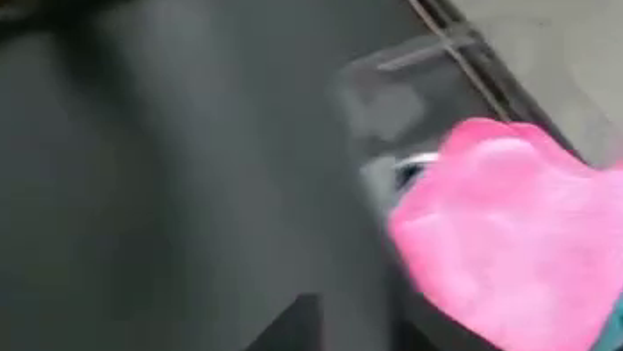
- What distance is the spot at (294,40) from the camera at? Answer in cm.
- Estimated at 60.1 cm.
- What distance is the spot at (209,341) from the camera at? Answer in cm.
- Estimated at 42.0 cm.
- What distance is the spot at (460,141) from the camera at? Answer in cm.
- Estimated at 41.4 cm.
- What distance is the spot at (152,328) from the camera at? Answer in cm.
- Estimated at 43.0 cm.
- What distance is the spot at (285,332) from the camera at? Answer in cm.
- Estimated at 8.4 cm.
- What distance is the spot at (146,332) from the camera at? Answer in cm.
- Estimated at 42.8 cm.
